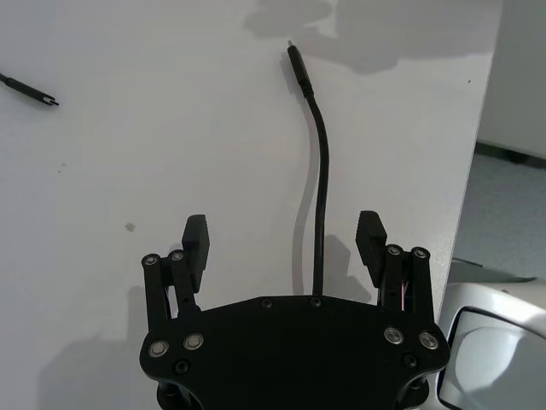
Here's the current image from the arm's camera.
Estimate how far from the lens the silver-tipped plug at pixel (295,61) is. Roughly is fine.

0.24 m

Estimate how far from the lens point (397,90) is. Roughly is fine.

0.24 m

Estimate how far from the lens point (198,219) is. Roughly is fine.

0.17 m

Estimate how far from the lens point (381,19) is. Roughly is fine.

0.26 m

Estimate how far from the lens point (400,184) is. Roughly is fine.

0.22 m

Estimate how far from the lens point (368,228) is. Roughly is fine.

0.16 m

